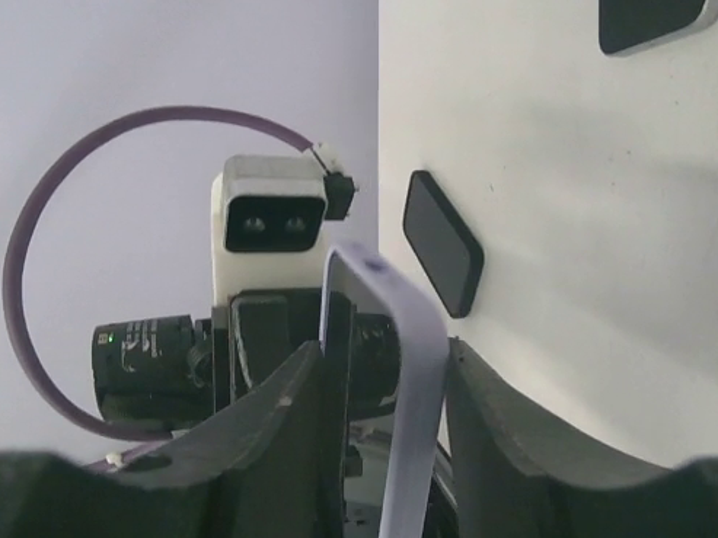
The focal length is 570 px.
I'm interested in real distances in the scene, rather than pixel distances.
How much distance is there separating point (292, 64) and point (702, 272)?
22.87 inches

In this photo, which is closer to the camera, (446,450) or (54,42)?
(446,450)

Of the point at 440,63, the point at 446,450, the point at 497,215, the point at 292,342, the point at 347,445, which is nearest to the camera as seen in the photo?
the point at 347,445

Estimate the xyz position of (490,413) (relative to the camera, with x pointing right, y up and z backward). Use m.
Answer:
(0.022, -0.024, -0.091)

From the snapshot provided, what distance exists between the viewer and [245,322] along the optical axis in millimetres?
239

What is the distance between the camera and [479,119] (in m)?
0.433

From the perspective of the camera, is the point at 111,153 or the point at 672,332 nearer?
the point at 672,332

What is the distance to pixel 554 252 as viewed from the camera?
13.88 inches

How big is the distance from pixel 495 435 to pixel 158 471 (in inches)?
1.83

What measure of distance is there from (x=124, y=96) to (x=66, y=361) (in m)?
0.339

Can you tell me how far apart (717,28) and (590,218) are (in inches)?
4.51

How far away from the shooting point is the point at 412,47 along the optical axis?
554 millimetres

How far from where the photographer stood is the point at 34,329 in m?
0.716

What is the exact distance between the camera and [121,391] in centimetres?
30.6

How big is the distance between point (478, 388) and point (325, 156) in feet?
0.608

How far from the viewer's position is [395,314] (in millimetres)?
134

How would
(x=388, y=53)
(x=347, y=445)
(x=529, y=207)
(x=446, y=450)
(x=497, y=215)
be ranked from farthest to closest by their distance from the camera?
1. (x=388, y=53)
2. (x=446, y=450)
3. (x=497, y=215)
4. (x=529, y=207)
5. (x=347, y=445)

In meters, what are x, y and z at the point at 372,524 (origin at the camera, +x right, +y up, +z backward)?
(0.005, -0.091, -0.199)

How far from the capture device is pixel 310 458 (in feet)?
0.391

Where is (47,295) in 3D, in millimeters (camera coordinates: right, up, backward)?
(-379, -33, -709)

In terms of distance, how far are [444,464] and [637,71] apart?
409 mm

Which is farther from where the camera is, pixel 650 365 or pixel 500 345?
pixel 500 345

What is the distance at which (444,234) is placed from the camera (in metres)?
0.487
